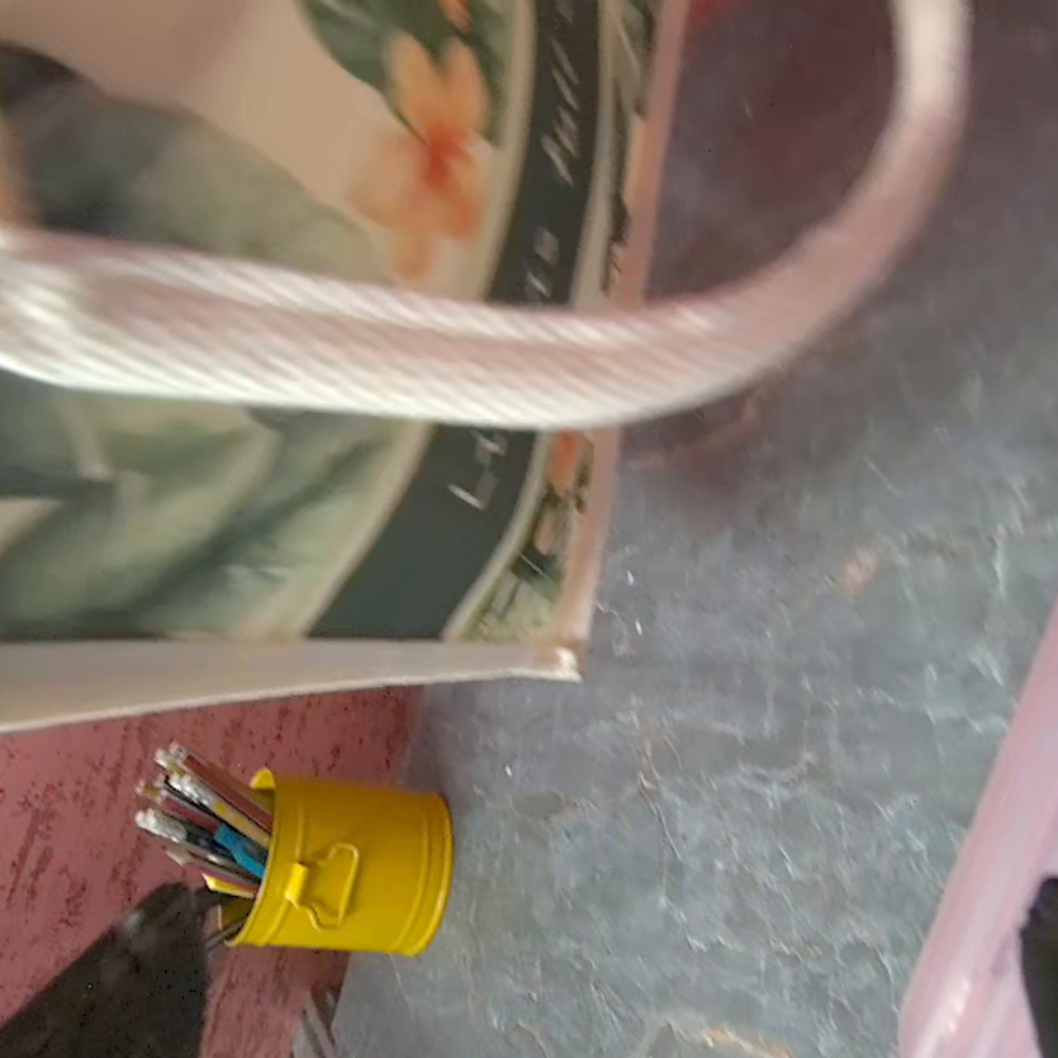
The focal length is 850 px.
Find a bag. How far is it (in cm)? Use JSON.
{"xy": [51, 295], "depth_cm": 10.6}
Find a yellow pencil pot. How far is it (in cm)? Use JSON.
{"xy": [355, 887], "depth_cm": 50.7}
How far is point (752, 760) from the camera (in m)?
0.367
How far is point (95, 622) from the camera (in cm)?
15.8
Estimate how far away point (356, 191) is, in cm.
18.5
